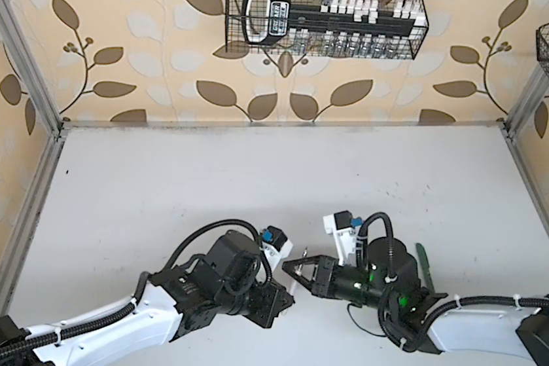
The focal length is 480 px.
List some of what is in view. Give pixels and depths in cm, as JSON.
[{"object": "black tool in basket", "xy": [269, 18], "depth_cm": 85.4}]
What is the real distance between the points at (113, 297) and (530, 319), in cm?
45.7
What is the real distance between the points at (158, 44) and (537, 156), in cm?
95.1
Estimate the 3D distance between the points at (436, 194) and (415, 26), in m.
0.414
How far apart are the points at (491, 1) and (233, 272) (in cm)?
78.9
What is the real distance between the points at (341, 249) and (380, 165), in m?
0.476
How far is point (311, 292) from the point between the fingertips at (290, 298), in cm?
7.0
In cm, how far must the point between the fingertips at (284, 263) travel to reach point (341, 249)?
11.1
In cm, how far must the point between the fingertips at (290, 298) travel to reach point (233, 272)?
20.1
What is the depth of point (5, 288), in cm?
98.4
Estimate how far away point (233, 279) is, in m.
0.664
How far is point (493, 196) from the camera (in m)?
1.092
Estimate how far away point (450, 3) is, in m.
0.999
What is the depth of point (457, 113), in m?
1.239
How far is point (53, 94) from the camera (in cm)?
120.3
